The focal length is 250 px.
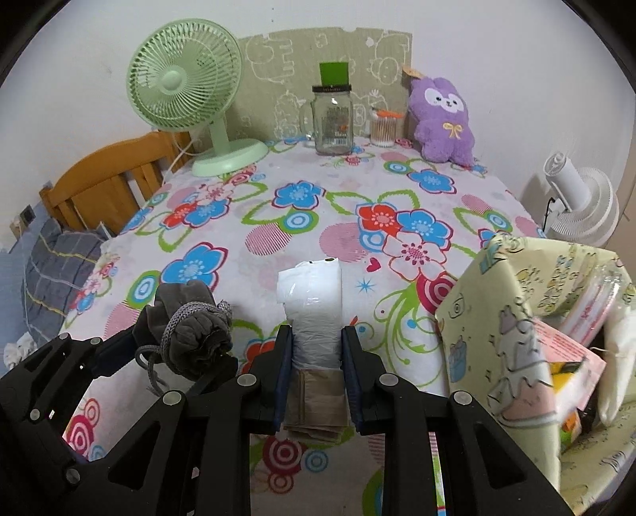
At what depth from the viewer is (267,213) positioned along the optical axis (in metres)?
0.307

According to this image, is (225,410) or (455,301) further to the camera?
(455,301)

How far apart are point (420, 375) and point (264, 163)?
43.0 cm

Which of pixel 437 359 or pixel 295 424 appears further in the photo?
pixel 437 359

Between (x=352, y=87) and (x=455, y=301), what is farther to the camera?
(x=352, y=87)

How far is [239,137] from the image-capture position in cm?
53.2

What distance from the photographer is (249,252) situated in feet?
0.849

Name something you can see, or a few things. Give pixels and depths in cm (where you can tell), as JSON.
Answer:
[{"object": "pale yellow fabric storage box", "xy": [517, 318], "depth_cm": 7.8}, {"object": "cotton-swab cup", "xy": [384, 127], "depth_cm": 42.9}, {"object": "glass mug jar", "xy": [332, 119]}, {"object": "purple plush toy", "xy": [443, 119], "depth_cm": 35.8}, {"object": "white plastic-wrapped roll", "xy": [314, 302], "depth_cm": 11.9}, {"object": "white fan", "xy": [580, 206]}]

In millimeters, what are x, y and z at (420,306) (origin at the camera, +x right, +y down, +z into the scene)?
(90, 30, 197)

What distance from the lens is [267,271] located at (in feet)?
0.780

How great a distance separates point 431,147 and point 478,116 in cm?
24.6

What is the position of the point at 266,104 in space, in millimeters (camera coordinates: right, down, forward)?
(-116, -393, 470)

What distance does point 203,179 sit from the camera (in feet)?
1.359

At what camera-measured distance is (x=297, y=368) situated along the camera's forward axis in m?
0.104

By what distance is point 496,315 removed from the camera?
0.094m

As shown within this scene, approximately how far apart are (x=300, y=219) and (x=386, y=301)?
0.146 m

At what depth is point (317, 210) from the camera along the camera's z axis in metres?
0.303

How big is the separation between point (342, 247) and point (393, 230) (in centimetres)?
6.5
